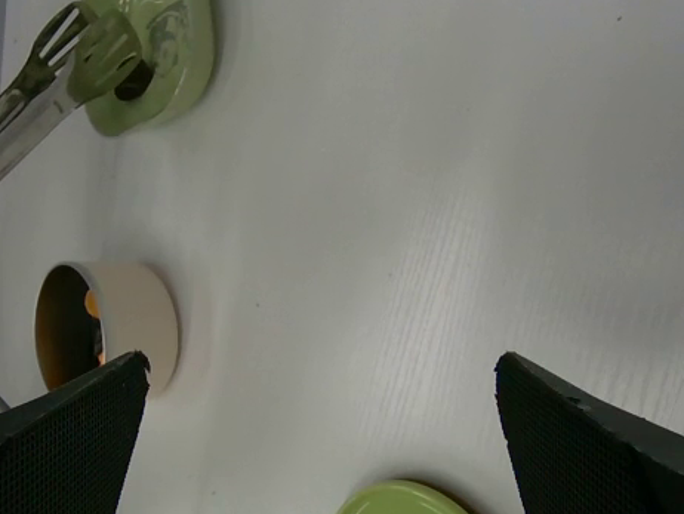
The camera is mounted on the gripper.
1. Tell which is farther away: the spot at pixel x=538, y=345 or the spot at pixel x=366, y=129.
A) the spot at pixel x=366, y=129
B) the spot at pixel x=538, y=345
A)
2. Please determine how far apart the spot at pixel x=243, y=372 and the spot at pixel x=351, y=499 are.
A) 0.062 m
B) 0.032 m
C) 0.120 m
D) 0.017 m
C)
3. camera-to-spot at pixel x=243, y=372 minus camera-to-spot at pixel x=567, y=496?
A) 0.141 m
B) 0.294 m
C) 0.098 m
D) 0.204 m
B)
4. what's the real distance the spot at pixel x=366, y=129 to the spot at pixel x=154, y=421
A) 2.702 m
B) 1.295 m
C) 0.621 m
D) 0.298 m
D)
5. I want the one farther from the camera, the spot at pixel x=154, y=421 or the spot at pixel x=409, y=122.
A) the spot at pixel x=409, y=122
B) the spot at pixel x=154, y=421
B)
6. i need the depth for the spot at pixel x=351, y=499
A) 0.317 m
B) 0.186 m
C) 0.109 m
A)
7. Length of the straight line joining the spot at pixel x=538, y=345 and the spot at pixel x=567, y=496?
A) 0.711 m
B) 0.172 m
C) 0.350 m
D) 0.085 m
B)
